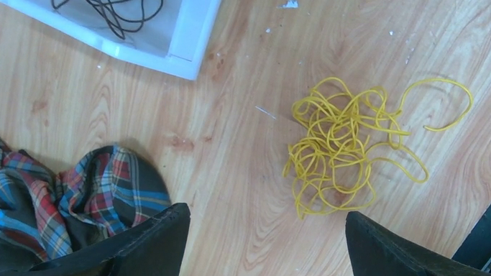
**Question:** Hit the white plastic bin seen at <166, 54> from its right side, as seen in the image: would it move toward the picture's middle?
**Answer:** No

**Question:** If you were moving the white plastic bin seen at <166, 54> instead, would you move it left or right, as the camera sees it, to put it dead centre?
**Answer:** Right

